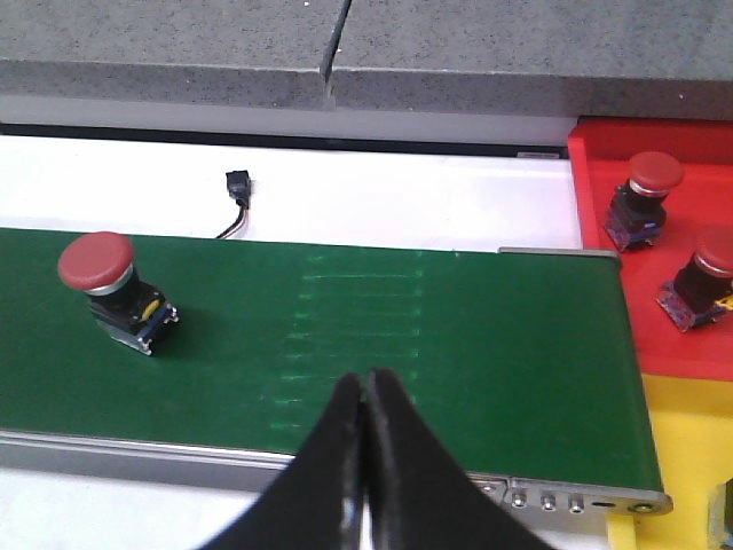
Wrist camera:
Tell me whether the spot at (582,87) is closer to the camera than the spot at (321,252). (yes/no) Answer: no
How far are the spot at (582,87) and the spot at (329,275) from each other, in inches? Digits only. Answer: 10
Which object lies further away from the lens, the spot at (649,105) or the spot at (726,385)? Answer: spot at (649,105)
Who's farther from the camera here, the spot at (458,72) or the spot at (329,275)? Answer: spot at (458,72)
